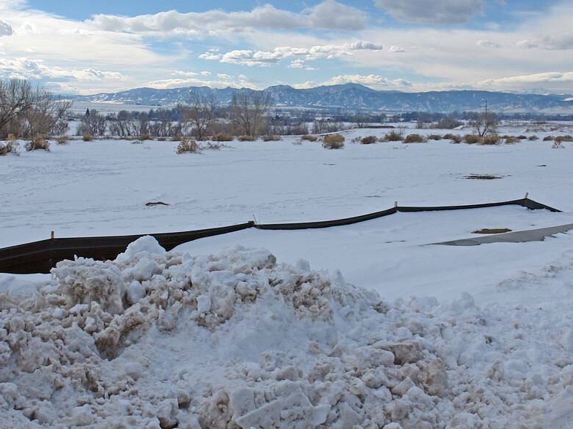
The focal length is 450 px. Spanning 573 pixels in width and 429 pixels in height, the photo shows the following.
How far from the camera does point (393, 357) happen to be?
11.1 feet

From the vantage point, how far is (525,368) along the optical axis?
11.4 ft

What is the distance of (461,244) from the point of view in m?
7.84

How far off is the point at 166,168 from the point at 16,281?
13.9 m

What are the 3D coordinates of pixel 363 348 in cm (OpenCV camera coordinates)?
(59, 103, 345)

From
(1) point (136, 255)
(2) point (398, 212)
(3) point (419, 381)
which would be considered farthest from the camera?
(2) point (398, 212)

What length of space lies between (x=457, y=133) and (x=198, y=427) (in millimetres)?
48167

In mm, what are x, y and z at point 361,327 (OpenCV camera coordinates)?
(633, 959, 3808)

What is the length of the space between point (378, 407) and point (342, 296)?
1.30 meters

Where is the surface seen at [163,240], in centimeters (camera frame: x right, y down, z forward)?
(-195, 41, 715)

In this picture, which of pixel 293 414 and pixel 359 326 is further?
pixel 359 326

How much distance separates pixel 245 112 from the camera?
147 ft

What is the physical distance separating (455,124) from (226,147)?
191ft

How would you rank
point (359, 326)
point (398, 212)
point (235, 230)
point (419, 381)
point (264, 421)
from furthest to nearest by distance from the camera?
point (398, 212), point (235, 230), point (359, 326), point (419, 381), point (264, 421)

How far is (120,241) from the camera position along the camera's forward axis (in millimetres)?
6688

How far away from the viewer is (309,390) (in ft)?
9.79

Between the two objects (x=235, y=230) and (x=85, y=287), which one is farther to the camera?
(x=235, y=230)

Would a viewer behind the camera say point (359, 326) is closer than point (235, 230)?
Yes

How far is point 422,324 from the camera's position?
3938mm

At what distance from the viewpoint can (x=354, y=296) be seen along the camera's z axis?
4278 mm

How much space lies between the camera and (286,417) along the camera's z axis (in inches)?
108

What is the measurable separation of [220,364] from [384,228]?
241 inches

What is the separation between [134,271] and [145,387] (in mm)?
1260
